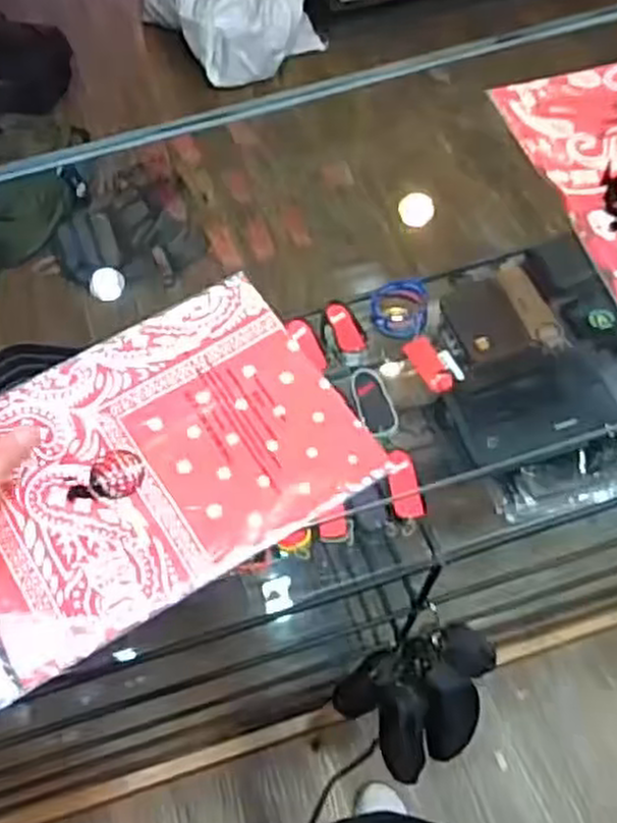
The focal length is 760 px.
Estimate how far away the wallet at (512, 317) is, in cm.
89.4
